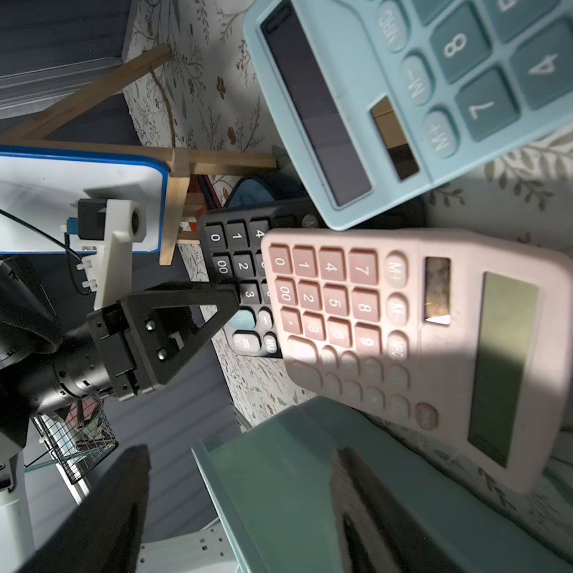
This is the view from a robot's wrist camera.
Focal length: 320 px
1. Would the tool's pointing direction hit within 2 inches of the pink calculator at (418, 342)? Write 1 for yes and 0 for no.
0
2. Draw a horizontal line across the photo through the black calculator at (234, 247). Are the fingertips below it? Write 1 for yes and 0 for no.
1
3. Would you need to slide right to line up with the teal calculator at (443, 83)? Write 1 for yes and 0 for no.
1
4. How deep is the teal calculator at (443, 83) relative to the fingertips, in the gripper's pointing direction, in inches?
2.9 inches
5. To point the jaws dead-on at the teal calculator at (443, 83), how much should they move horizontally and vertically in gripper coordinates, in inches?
2.9 inches right and 3.8 inches up
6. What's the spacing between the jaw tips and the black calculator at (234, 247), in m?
0.149 metres
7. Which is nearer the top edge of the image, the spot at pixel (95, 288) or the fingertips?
the spot at pixel (95, 288)
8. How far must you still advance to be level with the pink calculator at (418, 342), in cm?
7.6 centimetres
